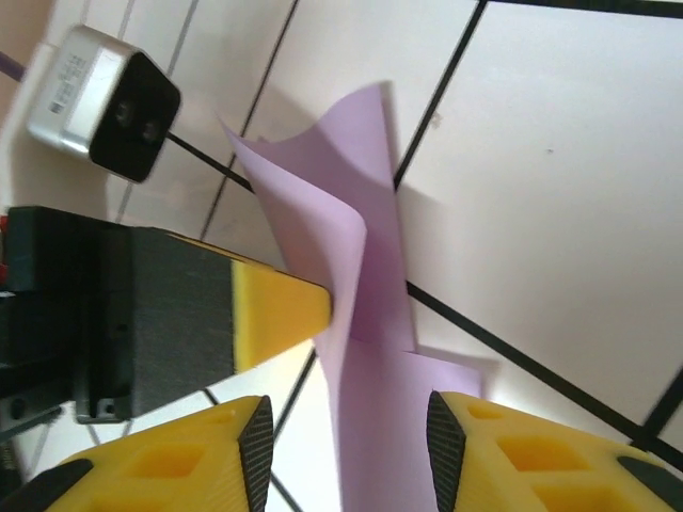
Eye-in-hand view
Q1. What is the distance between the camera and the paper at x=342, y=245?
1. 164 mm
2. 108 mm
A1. 1. 164 mm

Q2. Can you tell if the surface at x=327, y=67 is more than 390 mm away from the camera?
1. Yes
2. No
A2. 2. No

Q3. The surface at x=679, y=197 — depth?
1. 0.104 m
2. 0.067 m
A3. 1. 0.104 m

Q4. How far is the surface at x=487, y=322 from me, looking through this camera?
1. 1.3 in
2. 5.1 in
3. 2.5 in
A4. 2. 5.1 in

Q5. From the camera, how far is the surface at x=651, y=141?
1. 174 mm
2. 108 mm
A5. 2. 108 mm

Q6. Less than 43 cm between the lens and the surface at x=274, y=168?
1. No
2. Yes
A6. 2. Yes

